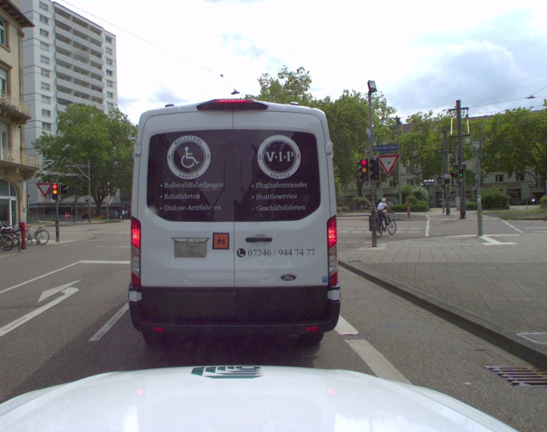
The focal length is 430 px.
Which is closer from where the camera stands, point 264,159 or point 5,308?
point 264,159

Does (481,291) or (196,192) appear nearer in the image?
(196,192)

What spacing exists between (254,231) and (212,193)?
54 centimetres

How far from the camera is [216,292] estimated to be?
3.95 m

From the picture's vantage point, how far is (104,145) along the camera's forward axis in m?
69.7

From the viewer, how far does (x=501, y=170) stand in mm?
83509

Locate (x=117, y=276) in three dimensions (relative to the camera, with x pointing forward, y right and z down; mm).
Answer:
(9473, -3679, 1378)

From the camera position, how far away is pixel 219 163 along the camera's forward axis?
12.6ft

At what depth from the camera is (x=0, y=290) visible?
8250 millimetres

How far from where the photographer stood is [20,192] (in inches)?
1107

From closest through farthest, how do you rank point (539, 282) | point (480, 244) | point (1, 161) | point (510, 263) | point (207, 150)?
1. point (207, 150)
2. point (539, 282)
3. point (510, 263)
4. point (480, 244)
5. point (1, 161)

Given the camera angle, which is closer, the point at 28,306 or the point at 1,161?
the point at 28,306

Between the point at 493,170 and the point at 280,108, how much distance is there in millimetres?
90765

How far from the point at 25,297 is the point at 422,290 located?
6.98 m

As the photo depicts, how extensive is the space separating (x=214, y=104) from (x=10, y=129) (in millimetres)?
29506

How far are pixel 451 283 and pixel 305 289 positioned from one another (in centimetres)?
465

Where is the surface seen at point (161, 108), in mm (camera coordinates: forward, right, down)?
(3960, -1111, -1018)

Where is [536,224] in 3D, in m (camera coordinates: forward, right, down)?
(23.24, 12.89, 0.41)

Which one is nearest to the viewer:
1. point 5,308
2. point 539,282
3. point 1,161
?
point 5,308

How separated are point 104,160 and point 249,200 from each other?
236 feet

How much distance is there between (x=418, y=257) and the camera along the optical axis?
36.5ft

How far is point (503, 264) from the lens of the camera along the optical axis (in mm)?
9524

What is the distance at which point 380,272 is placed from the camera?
9129 millimetres
